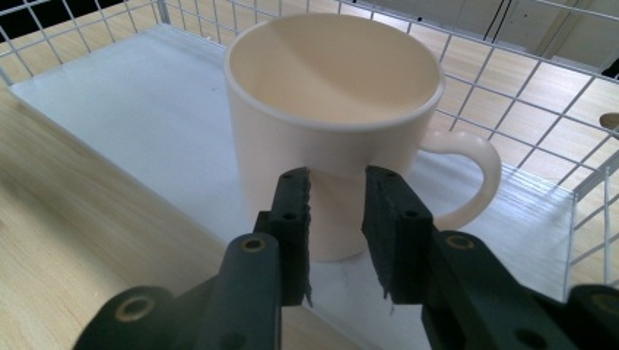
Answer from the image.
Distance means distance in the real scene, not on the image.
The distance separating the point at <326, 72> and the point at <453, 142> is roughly 9.2 centimetres.
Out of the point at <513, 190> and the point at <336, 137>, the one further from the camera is the point at <513, 190>.
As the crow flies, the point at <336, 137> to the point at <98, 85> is 25.5 centimetres.
